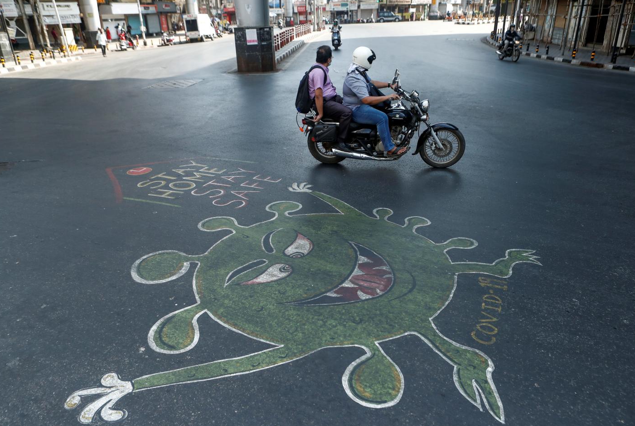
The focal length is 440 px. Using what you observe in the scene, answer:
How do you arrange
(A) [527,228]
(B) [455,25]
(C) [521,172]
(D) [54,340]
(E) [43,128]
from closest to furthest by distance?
(D) [54,340], (A) [527,228], (C) [521,172], (E) [43,128], (B) [455,25]

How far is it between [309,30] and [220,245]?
46250 millimetres

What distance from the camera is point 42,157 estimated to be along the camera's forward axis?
7162 mm

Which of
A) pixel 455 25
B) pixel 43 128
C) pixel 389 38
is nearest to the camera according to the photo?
pixel 43 128

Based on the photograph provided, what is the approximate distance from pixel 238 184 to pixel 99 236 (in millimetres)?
1913

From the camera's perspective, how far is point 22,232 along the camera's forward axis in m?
4.57

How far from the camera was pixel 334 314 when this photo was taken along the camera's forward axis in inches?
125

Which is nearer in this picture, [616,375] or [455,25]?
[616,375]

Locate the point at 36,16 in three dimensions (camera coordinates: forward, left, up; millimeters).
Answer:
(29267, 18569, 12983)

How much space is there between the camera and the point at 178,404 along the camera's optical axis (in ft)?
8.08

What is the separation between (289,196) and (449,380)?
10.8 ft

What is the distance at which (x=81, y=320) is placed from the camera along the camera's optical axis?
3168 millimetres

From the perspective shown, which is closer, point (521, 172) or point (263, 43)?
point (521, 172)

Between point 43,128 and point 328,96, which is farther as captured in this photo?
point 43,128

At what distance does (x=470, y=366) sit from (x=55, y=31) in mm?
38427

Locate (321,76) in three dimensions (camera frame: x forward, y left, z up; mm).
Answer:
(6055, -58, 1873)

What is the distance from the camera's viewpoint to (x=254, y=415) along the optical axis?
7.83ft

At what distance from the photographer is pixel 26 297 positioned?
346 centimetres

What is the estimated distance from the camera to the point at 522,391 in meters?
2.50

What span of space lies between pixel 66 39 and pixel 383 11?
58.5 m

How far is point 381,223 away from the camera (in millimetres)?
4678

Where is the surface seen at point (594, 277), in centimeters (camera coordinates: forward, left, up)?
(359, -229, -53)

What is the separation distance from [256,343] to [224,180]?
348cm
